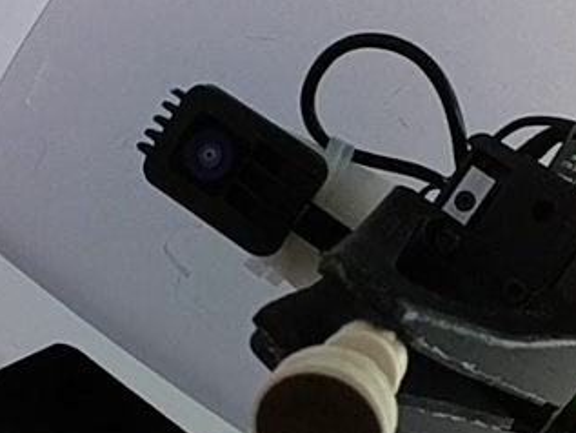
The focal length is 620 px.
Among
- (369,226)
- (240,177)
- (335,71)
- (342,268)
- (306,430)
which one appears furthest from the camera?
(335,71)

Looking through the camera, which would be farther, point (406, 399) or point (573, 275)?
point (573, 275)

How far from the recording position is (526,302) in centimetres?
13.8

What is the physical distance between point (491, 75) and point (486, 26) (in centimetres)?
5.5

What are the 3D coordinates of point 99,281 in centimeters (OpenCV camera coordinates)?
(-21.9, 7.4, 69.4)

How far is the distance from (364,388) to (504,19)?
0.662 meters

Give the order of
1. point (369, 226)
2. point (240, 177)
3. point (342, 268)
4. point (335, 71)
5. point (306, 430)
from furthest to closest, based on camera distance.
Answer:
point (335, 71), point (240, 177), point (369, 226), point (342, 268), point (306, 430)

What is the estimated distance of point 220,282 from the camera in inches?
26.95

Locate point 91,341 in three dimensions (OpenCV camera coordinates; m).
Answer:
(-0.211, 0.132, 0.634)

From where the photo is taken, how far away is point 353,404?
63 millimetres

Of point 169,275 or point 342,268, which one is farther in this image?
point 169,275

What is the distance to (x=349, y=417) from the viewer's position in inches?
2.47

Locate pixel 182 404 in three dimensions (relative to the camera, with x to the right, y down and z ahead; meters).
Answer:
(-0.114, 0.201, 0.638)

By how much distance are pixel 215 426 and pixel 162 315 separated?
141mm

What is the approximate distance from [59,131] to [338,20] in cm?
34.2

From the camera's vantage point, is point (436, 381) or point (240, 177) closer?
point (436, 381)

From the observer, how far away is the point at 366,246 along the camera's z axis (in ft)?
0.339

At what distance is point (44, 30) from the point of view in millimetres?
677

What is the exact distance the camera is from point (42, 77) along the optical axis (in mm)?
682

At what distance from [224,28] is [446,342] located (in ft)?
2.036

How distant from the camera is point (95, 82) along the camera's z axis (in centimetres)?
67.8

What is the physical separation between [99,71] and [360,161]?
551mm

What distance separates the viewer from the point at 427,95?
2.135 ft
